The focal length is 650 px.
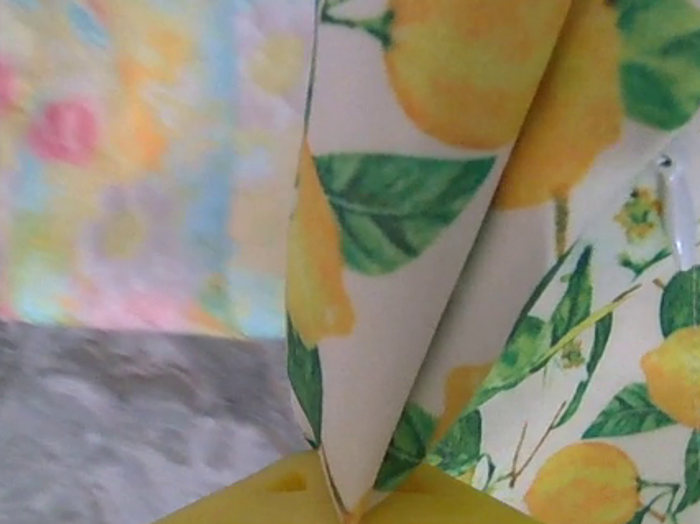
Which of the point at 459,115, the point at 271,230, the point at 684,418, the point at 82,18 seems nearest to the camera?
the point at 459,115

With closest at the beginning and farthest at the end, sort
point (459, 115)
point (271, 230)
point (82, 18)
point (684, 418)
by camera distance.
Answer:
point (459, 115) → point (684, 418) → point (271, 230) → point (82, 18)

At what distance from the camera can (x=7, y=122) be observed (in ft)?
0.894

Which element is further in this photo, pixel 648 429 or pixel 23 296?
pixel 23 296

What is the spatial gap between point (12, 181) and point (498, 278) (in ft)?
0.868

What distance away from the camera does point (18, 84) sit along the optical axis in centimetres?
27.0

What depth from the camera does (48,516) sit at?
32.3 centimetres

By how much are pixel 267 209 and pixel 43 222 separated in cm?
10.5

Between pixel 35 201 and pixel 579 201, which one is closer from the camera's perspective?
pixel 579 201

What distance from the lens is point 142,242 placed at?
25.1cm

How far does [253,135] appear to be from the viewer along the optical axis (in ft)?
0.771

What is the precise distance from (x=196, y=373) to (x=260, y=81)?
0.415ft

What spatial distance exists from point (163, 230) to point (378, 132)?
0.203m

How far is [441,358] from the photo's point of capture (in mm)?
66

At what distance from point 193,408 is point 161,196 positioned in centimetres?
9.4

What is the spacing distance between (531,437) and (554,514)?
1.7 centimetres

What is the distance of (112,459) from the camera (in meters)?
0.301

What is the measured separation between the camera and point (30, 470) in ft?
1.076

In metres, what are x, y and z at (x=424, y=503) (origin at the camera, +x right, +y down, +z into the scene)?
(0.009, 0.028, 0.075)

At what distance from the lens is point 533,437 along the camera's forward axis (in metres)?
0.145

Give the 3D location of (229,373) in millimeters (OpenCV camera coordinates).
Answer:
(-51, 47, 269)

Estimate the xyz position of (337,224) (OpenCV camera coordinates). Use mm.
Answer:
(-1, -4, 62)

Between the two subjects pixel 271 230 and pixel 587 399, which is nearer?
pixel 587 399
